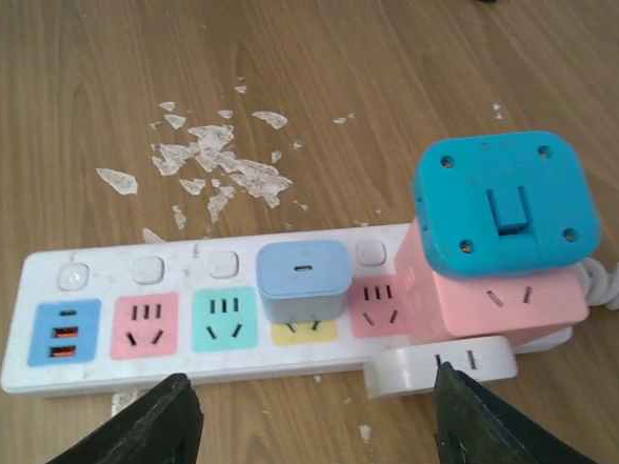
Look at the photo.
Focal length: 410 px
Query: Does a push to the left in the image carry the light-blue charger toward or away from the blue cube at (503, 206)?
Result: away from
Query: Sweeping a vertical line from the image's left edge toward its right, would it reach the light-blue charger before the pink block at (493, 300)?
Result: yes
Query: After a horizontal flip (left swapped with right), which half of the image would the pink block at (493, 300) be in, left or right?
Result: left
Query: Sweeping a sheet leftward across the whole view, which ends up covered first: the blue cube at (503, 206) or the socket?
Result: the blue cube
